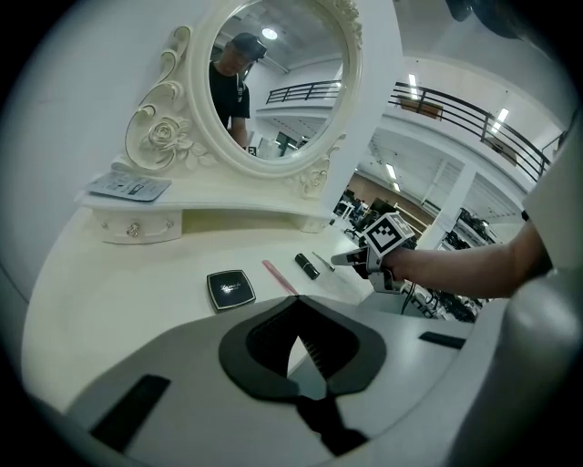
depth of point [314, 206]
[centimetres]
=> 56.5 cm.
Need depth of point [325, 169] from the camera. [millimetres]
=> 547 mm.
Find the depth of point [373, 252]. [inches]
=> 10.1 in.
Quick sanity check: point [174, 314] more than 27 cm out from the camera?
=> No.
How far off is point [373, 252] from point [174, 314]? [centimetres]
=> 35.2 cm.
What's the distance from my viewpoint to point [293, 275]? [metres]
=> 0.307 m.
